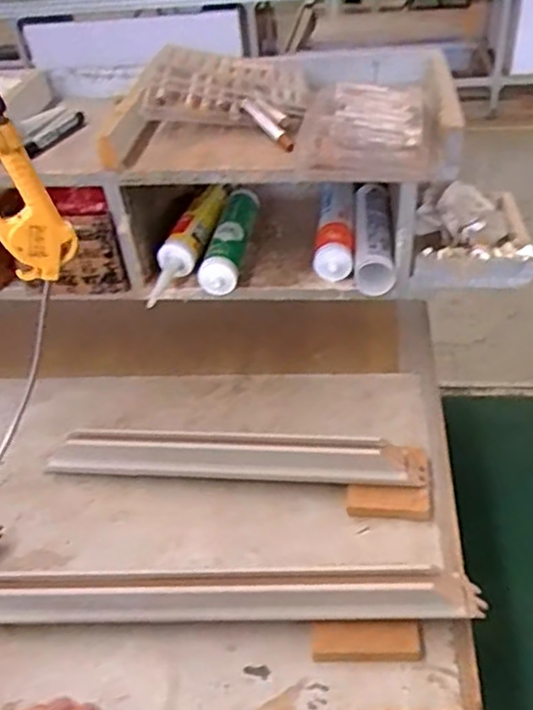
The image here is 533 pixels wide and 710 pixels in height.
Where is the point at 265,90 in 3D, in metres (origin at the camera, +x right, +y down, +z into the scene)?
(-0.001, -0.365, 0.911)

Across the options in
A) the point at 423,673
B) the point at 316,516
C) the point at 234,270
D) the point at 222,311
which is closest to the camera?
the point at 423,673

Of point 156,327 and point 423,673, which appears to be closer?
point 423,673

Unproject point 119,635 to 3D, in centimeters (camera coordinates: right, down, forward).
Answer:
(-14.5, 27.7, 65.1)

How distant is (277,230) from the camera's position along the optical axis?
3.312 ft

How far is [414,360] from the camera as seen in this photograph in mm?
971

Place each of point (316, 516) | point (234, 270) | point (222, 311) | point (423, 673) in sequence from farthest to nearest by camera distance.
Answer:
point (222, 311) > point (234, 270) > point (316, 516) > point (423, 673)

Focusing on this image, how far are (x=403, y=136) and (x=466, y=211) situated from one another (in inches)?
6.90

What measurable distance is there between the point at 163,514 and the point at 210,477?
6.7 cm

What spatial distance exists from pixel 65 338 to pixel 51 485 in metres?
0.369

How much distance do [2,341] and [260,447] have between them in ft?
1.815

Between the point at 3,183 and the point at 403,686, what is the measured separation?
73.0 centimetres

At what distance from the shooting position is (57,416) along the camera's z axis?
2.995ft

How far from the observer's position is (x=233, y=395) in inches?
36.58

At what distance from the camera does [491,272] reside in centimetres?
79.3

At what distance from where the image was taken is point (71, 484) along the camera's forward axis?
81.5 cm

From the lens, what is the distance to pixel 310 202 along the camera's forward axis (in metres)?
1.054

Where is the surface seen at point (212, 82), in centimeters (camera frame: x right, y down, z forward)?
(-7.5, -38.1, 92.5)

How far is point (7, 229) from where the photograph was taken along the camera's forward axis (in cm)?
55.7

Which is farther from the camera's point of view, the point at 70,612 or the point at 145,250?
the point at 145,250

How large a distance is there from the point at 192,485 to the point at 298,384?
23.0 centimetres

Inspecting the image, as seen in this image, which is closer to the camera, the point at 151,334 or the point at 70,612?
the point at 70,612

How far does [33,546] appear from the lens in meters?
0.753
